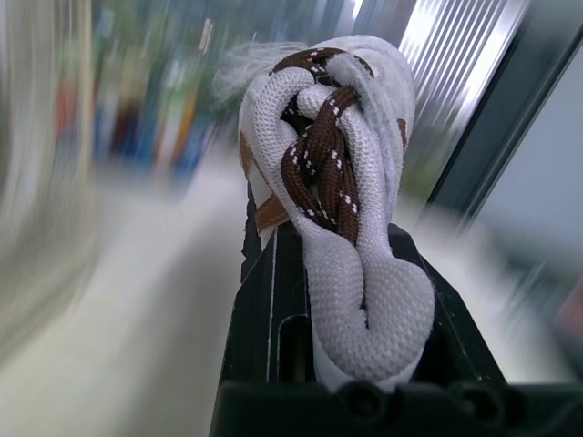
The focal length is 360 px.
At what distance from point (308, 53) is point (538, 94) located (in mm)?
970

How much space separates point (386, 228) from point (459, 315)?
0.019 metres

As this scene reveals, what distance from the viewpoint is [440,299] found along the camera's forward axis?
61mm

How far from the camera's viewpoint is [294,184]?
67 mm

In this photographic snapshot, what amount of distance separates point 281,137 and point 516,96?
3.203 ft

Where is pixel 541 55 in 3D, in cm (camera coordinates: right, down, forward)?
(58.9, -38.5, 82.1)

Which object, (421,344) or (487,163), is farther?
(487,163)

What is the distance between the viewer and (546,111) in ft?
2.656

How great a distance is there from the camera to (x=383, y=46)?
0.333 ft

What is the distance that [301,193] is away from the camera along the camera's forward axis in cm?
6.7

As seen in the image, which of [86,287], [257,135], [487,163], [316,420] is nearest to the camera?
[316,420]

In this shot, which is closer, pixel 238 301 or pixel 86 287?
pixel 238 301

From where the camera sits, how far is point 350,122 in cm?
7.0

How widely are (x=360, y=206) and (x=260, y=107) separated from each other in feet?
0.094

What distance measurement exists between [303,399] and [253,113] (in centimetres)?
5.5

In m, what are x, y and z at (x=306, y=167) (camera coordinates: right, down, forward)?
(0.003, -0.010, 0.069)

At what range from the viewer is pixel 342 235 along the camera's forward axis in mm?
66

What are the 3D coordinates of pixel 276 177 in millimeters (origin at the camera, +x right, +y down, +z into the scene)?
(-3, -8, 70)

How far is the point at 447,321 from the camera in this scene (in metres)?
0.059

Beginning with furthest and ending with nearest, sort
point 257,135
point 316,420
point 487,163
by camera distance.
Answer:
point 487,163 → point 257,135 → point 316,420

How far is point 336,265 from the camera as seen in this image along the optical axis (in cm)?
6.0

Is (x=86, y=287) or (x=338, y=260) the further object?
(x=86, y=287)
